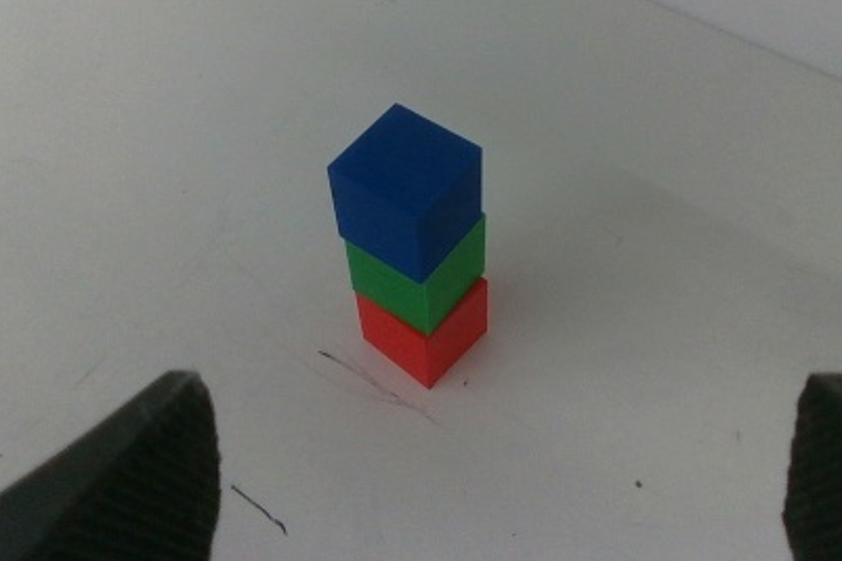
For the fingertips to be even with the green cube located at (x=418, y=301), the arm must advance 0.307 m.
With respect to the fingers, the blue cube located at (x=404, y=179) is located on the left.
Measured left/right from the fingertips, the green cube located at (x=418, y=301) sits 0.025 m left.
Only counting the approach direction, the blue cube located at (x=404, y=179) is forward of the fingertip plane by 0.291 m.
